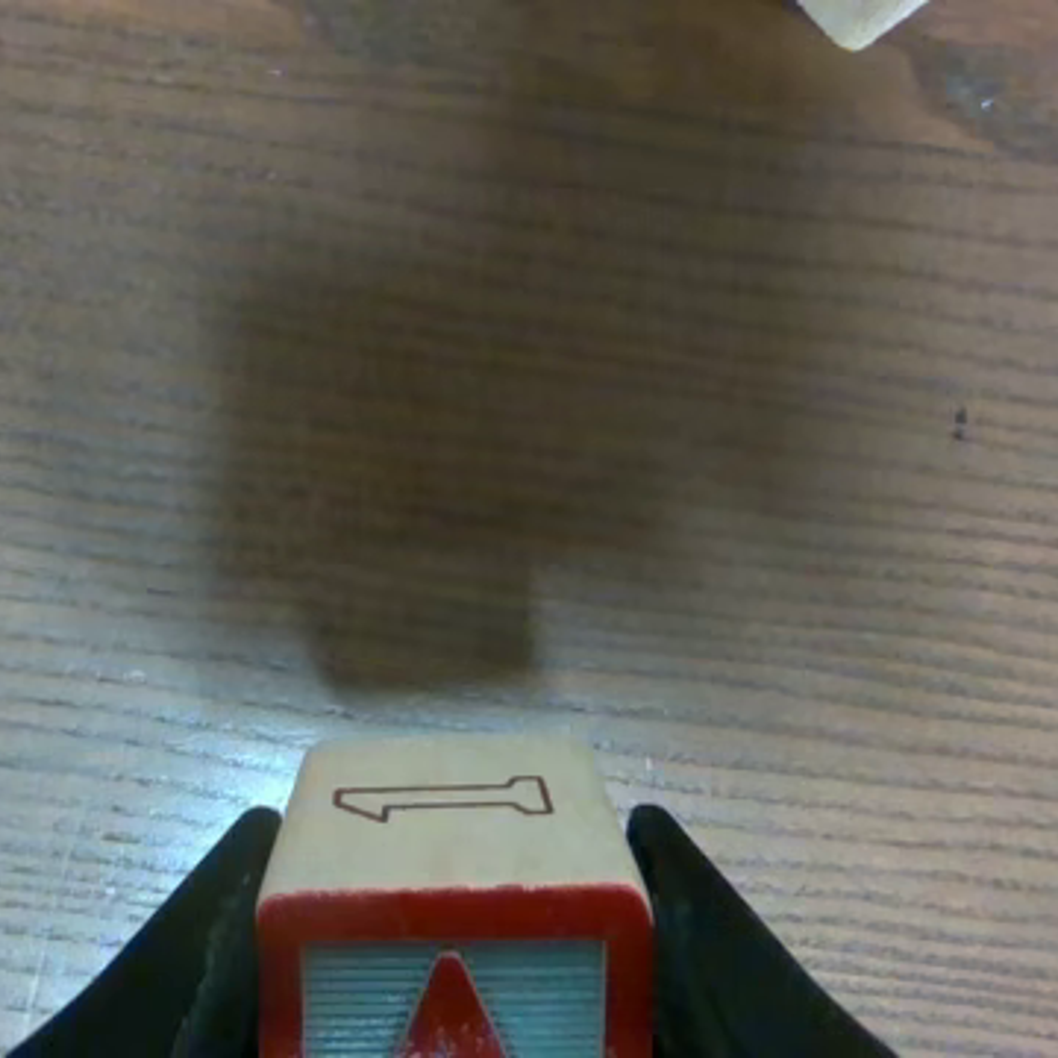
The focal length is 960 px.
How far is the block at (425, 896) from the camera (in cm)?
7.2
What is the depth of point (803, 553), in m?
0.13
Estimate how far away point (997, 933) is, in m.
0.14
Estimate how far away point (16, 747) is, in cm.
12.8
